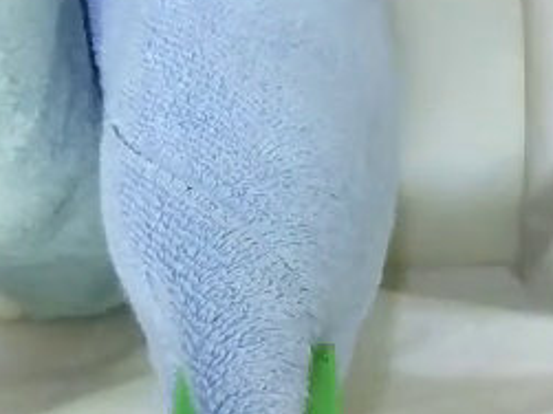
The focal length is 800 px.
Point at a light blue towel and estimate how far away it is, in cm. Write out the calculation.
Pixel: (236, 1)
Edges: (103, 200), (395, 174)
Size in the image = sqrt((395 - 103)^2 + (200 - 174)^2) = 293 px
Real size: about 6.2 cm
Depth = focal length * real size / size in the image = 800 * 6.2 / 293 = 16.9 cm
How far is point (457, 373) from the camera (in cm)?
24.1
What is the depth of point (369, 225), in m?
0.156
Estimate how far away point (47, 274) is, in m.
0.279
